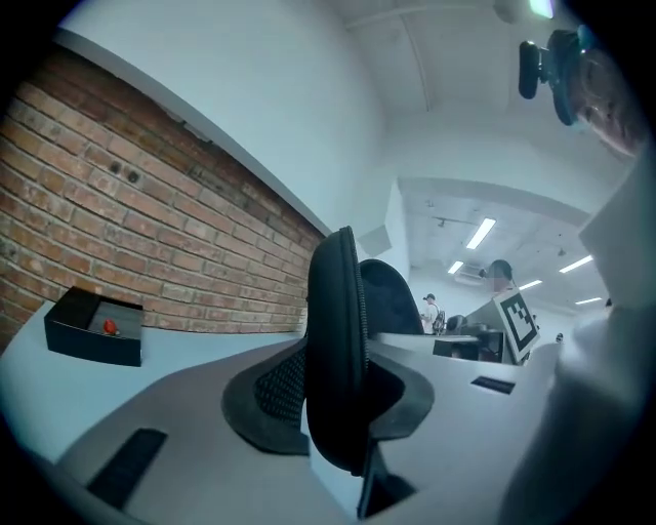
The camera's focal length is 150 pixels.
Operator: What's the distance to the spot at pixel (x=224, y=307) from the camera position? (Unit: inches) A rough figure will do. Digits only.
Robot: 23
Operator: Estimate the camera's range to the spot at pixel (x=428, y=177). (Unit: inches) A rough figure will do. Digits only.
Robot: 40
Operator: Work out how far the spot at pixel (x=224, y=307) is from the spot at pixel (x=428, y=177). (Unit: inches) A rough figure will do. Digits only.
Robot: 63
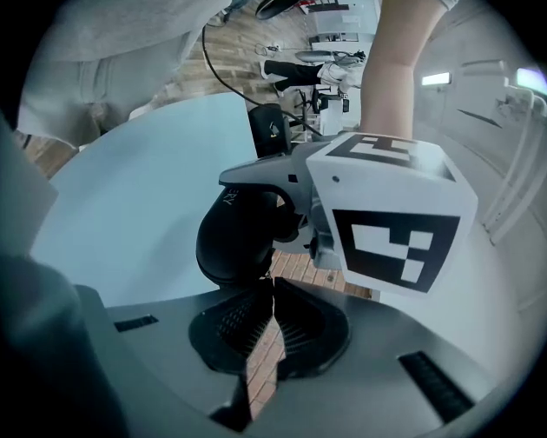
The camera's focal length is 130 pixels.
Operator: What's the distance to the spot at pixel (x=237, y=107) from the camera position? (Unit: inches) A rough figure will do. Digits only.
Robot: 15
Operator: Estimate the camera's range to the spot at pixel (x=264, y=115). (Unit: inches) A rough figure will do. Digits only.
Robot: 43
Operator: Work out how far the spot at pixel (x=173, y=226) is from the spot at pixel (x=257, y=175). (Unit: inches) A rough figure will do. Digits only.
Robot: 13
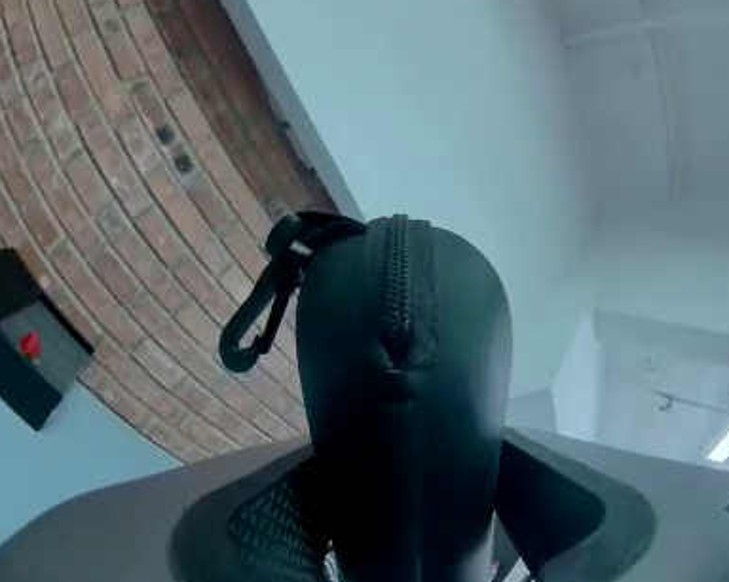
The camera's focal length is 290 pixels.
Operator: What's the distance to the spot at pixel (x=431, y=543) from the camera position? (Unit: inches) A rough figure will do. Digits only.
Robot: 3
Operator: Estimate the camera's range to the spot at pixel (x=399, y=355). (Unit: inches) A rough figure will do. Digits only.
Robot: 3
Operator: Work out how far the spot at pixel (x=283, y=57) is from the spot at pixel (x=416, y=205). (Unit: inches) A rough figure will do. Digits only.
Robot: 17
